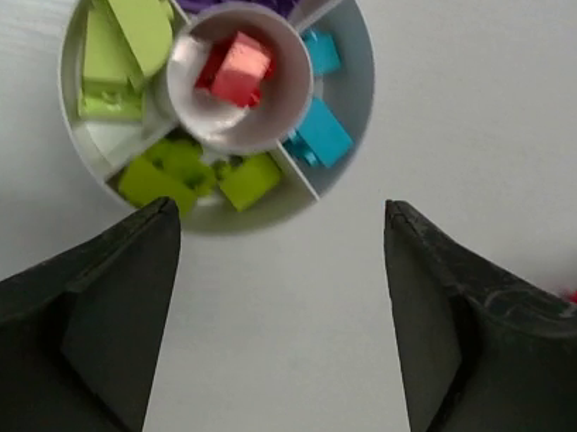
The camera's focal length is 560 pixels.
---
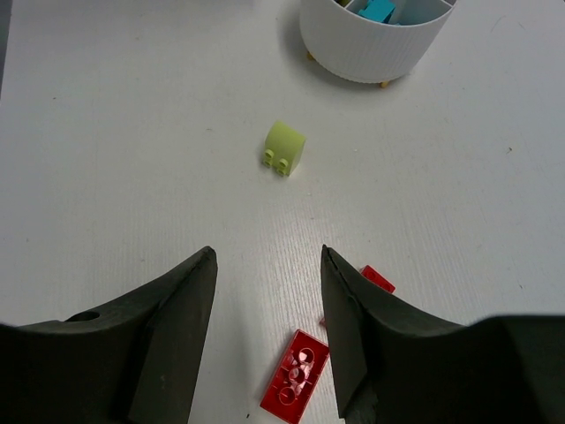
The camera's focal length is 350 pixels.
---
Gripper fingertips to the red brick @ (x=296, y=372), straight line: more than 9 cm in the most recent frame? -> Yes.
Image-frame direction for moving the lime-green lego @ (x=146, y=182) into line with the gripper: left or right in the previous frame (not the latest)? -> Right.
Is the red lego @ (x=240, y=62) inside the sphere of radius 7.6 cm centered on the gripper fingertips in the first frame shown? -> No.
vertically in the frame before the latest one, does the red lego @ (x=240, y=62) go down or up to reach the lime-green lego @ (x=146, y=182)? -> Down.
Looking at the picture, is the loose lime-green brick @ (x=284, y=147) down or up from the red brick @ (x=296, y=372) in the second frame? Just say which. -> Up.
